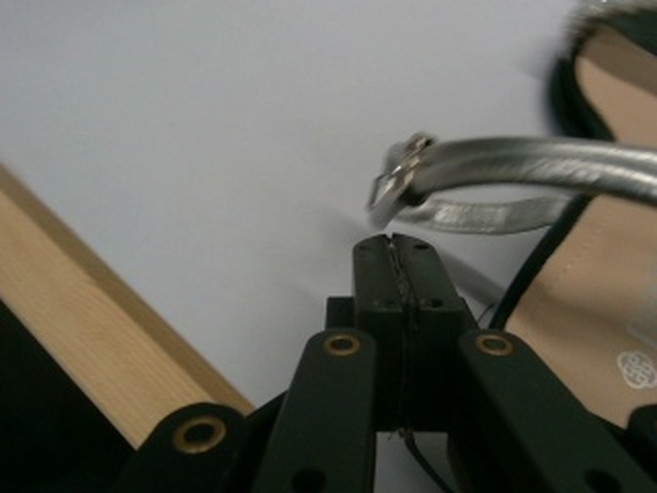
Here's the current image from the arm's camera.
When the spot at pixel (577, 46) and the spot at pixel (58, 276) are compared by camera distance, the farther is the spot at pixel (577, 46).
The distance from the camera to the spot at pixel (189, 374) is 13 centimetres.
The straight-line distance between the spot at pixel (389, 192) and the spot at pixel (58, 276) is 11 centimetres.
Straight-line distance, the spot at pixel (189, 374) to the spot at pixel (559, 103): 18 centimetres.
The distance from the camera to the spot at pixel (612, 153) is 7 centimetres.
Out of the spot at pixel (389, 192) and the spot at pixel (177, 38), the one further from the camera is the spot at pixel (177, 38).
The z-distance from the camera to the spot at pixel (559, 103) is 18 centimetres.
